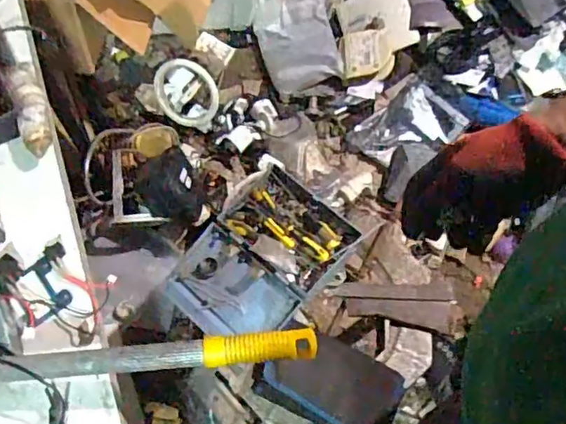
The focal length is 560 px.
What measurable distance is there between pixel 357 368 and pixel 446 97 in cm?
81.2

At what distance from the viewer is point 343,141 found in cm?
145.1

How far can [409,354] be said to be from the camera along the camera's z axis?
3.083 ft

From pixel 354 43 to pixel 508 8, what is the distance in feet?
1.232

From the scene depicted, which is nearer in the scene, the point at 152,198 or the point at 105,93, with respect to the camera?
the point at 152,198

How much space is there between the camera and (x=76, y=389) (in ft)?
1.809

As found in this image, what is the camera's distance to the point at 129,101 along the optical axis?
148.2 cm

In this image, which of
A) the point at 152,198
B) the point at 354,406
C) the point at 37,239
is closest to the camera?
the point at 37,239

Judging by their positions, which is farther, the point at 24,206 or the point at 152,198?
the point at 152,198

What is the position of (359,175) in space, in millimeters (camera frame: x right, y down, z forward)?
(191, -87, 1413)

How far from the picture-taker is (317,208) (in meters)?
0.977

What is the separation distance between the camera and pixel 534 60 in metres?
1.430

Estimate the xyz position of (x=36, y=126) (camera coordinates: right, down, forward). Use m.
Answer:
(-0.285, -0.097, 0.647)

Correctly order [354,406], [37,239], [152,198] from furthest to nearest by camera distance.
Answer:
[152,198], [354,406], [37,239]

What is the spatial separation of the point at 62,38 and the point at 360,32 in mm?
754

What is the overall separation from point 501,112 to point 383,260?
0.625 metres

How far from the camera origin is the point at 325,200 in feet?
4.541

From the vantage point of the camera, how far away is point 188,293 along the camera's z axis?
3.086 feet

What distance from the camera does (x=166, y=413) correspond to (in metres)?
1.158

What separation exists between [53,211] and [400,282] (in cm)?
60.1

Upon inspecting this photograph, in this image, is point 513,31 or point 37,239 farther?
point 513,31

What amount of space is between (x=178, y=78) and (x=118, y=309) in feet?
1.972

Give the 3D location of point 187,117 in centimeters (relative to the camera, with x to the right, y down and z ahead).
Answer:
(-24.3, -23.5, 142.5)
